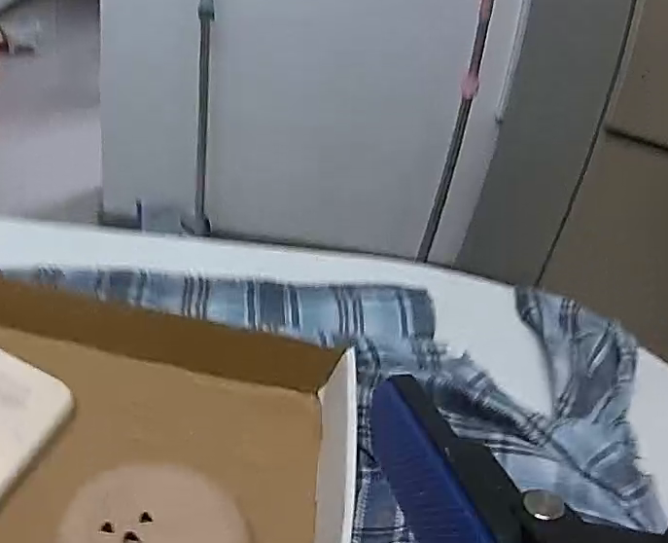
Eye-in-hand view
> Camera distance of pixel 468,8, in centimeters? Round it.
About 119cm.
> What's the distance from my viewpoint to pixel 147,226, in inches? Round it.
Roughly 59in.
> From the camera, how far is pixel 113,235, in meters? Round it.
Roughly 0.40m.
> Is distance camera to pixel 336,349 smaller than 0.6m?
yes
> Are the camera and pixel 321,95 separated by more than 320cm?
no
